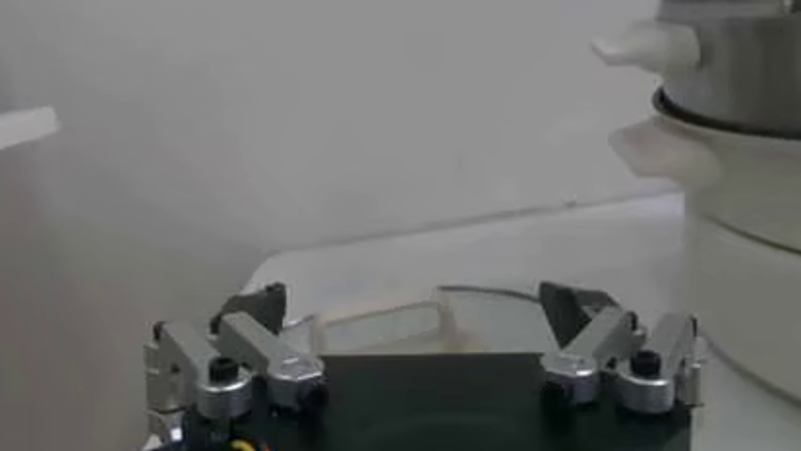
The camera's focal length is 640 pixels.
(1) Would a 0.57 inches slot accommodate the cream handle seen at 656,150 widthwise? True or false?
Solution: False.
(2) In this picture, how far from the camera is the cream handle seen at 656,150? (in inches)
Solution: 13.9 inches.
